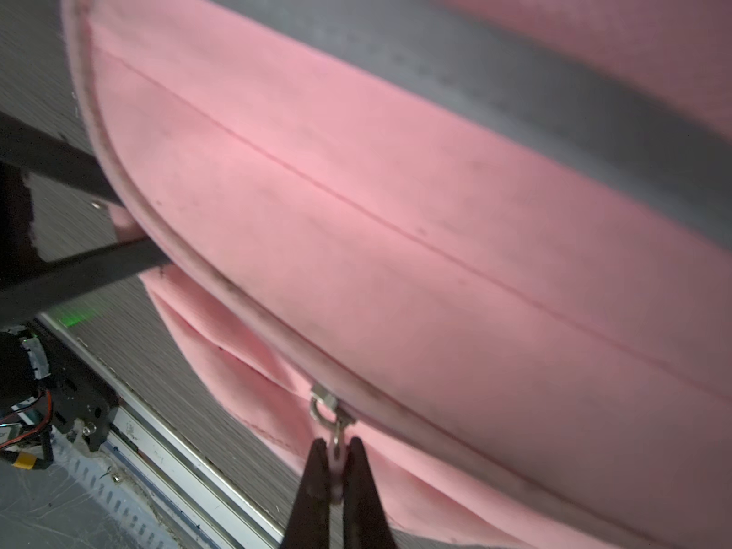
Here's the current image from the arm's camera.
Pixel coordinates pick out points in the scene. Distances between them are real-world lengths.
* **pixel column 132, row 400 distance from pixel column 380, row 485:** 26.8cm
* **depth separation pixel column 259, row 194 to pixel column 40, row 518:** 24.6cm
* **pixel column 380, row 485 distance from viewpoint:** 8.8cm
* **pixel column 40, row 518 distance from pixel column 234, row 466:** 27.9cm
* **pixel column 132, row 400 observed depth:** 25.0cm
